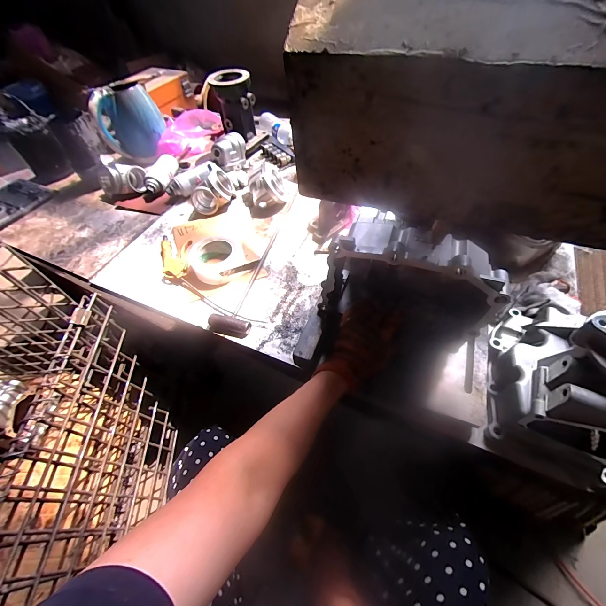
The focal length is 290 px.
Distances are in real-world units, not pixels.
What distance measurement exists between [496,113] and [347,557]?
1.927 ft

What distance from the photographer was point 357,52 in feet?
0.555

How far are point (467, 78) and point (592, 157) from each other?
0.290 feet

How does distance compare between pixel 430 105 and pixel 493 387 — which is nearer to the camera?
pixel 430 105

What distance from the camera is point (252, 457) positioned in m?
0.307

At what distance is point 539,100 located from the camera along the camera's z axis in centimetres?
15.6

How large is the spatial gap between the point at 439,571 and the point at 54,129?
1.431 m

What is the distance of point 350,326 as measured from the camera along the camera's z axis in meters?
0.453

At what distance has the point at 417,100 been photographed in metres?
0.176

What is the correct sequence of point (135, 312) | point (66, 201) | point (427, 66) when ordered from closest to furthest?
point (427, 66)
point (135, 312)
point (66, 201)

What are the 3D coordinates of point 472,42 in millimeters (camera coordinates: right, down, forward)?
(90, -139, 154)

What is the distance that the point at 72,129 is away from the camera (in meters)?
0.840

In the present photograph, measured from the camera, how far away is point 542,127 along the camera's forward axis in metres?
0.165

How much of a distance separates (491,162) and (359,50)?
0.357 ft

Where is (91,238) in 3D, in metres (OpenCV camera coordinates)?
(-0.581, -0.176, 0.795)

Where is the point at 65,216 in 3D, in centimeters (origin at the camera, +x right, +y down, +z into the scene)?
(-70.4, -25.5, 85.6)

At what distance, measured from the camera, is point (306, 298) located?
2.028ft

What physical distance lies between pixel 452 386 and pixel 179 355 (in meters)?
0.723

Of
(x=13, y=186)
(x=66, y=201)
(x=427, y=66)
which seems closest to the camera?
(x=427, y=66)

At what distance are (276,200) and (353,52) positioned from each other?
2.113 feet

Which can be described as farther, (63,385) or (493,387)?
(63,385)

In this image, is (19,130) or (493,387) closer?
(493,387)

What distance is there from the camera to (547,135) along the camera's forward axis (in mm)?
168
